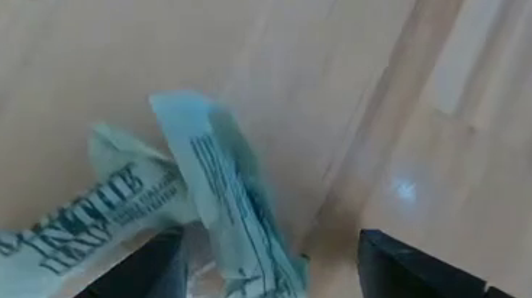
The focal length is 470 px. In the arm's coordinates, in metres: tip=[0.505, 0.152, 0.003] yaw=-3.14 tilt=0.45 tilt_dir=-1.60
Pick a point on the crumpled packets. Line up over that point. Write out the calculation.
Crumpled packets: at (241, 268)
Spot straight below the gripper: (276, 246)
Error right in the image: about -0.008 m
Error up in the image: about -0.004 m
Image right, in the arm's axes = (cos(yaw), sin(yaw)) = (cos(-3.14), sin(-3.14)) = (-1.000, -0.002)
Image up, in the arm's axes = (-sin(yaw), cos(yaw)) = (0.002, -1.000)
Move = error right * image right + error up * image up = -0.008 * (-1.000, -0.002) + (-0.004) * (0.002, -1.000) = (0.008, 0.004) m
Goal = tip + move = (0.505, 0.152) + (0.008, 0.004) = (0.513, 0.156) m
Length of the move = sqrt(0.008^2 + 0.004^2) = 0.009 m
Lined up to begin with (within 0.02 m)? 0.009 < 0.02, so yes
